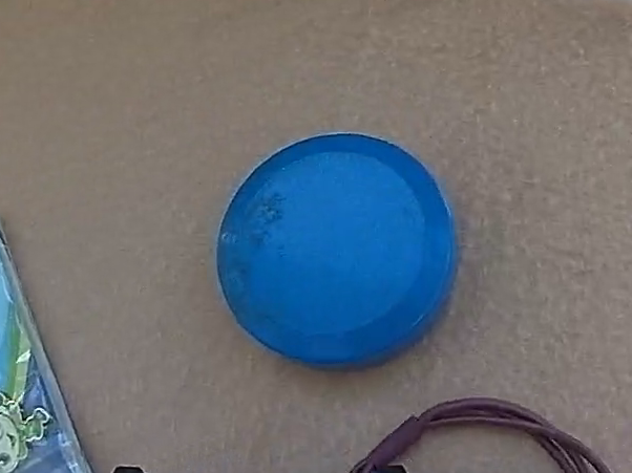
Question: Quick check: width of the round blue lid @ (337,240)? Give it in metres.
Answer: 0.049 metres.

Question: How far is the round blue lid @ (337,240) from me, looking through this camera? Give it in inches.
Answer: 5.0 inches.

